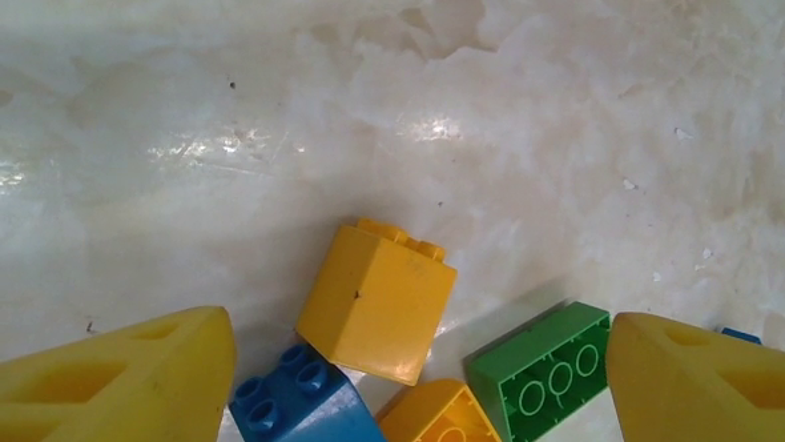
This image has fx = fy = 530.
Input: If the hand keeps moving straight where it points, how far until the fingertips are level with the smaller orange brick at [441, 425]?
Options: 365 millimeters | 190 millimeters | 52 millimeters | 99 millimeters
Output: 52 millimeters
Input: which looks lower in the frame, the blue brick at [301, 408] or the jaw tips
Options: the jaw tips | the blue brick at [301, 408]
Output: the blue brick at [301, 408]
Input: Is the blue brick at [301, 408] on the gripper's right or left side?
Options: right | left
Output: left
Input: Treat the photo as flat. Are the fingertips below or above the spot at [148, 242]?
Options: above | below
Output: below
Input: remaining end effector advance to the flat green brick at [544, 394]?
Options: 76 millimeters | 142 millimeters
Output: 76 millimeters
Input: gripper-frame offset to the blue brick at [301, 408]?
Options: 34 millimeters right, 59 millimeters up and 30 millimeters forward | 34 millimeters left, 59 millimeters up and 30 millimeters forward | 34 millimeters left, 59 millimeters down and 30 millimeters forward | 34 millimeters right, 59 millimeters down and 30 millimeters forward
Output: 34 millimeters left, 59 millimeters down and 30 millimeters forward
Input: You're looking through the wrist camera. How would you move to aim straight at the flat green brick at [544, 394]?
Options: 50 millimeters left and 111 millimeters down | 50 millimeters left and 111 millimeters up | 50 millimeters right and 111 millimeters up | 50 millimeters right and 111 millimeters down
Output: 50 millimeters right and 111 millimeters down
